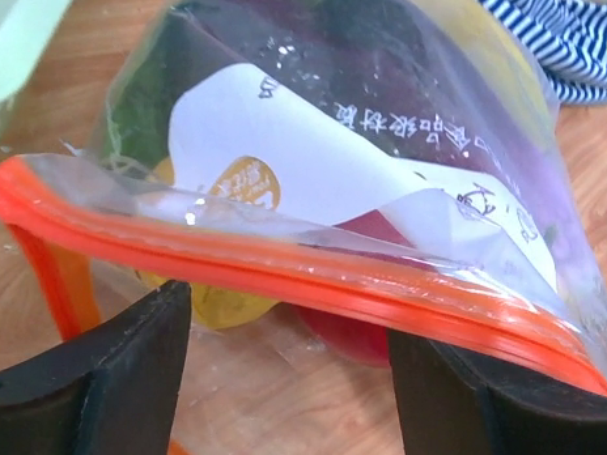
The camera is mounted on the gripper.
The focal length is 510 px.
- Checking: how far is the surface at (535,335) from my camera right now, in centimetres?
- 10.3 cm
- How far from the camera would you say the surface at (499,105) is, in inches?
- 7.5 in
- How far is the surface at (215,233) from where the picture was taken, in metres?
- 0.107 m
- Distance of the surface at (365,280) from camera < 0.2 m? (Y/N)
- Y
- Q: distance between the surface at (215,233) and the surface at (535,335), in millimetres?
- 69 mm
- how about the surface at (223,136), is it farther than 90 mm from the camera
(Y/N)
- Y
